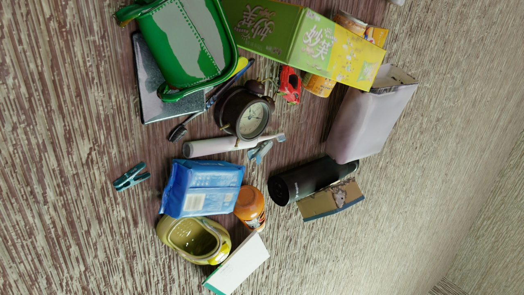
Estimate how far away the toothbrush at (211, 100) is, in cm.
58.5
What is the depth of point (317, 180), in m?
0.814
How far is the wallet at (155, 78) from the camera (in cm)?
50.6
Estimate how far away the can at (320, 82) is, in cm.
66.9
